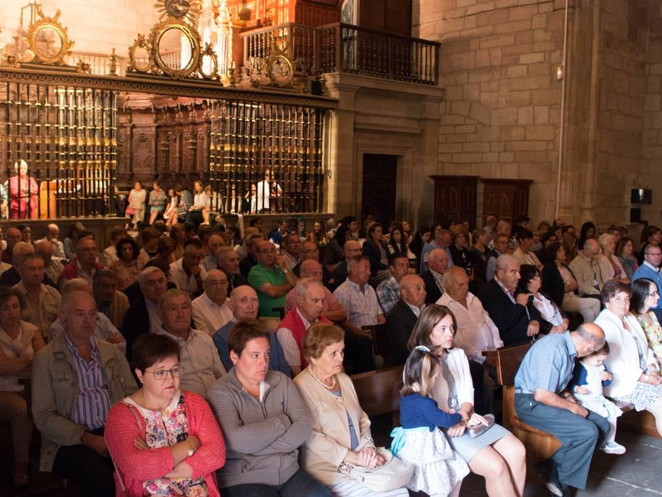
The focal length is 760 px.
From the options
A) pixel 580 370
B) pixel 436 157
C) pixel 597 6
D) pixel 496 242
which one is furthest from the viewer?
pixel 436 157

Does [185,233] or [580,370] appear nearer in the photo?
[580,370]

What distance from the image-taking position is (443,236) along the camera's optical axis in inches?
345

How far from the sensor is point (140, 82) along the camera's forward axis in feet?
34.2

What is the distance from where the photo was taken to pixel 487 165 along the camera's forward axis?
1349cm

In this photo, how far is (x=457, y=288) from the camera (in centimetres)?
507

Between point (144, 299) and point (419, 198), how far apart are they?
9.89 meters

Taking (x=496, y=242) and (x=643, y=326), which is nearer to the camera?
(x=643, y=326)

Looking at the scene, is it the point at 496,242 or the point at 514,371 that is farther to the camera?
the point at 496,242

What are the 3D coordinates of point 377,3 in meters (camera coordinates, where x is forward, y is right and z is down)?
(14.28, 0.86, -4.59)

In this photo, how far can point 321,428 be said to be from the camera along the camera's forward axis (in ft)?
11.0

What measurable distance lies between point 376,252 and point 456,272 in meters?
3.14

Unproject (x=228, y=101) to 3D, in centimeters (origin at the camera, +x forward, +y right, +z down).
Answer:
(1153, -155, -223)

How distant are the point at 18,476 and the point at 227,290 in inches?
72.8

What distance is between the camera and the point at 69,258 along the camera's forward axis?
8.26m

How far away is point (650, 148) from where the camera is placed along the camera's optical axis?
507 inches

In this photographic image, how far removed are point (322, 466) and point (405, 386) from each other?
57 cm

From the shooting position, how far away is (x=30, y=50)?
9558 mm

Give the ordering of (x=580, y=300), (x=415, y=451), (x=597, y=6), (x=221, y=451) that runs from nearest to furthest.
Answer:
(x=221, y=451) < (x=415, y=451) < (x=580, y=300) < (x=597, y=6)

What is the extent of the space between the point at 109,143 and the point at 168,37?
7087 mm

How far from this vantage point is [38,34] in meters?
12.4

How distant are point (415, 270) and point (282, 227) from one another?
1.91 m

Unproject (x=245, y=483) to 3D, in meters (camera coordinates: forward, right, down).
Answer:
(3.10, -0.35, 0.96)
